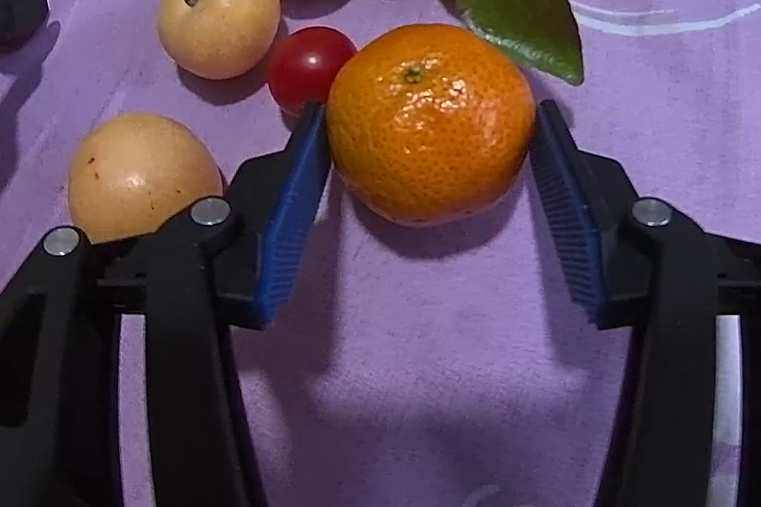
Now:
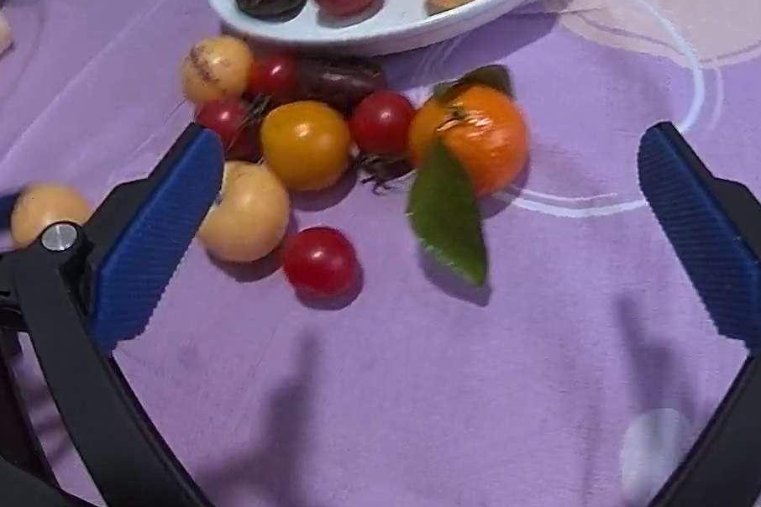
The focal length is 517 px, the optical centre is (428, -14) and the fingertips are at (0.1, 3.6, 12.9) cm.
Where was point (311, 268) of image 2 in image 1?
[306, 76]
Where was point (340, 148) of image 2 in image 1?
out of view
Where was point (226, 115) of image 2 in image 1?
out of view
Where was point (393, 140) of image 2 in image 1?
out of view
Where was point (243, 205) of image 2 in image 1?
[223, 2]
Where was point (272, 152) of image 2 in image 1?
out of view
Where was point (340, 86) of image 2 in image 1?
out of view
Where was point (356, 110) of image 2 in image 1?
out of view
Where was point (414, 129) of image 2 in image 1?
out of view
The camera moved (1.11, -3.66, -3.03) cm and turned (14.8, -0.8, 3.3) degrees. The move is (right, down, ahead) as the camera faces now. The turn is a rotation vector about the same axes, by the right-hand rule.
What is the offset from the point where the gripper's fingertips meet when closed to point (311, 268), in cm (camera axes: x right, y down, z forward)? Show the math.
In image 1: (306, 76)
Lens distortion: too large to triangulate
Depth by eye ≈ 15.6 cm
Right of the camera ≈ -4.0 cm
Down from the camera ≈ 9.8 cm
Offset = (right, down, depth) - fingertips = (-4.0, 9.8, 15.6) - (0.1, 3.6, 12.9) = (-4.1, 6.2, 2.7) cm
Would the fingertips close on that exact spot? no
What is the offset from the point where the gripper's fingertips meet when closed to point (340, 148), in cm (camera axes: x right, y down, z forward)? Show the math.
In image 1: out of view, so can't triangulate
Depth by eye ≈ 19.8 cm
Right of the camera ≈ -3.5 cm
Down from the camera ≈ 6.5 cm
Offset = (right, down, depth) - fingertips = (-3.5, 6.5, 19.8) - (0.1, 3.6, 12.9) = (-3.6, 2.9, 6.9) cm
Would the fingertips close on that exact spot? no
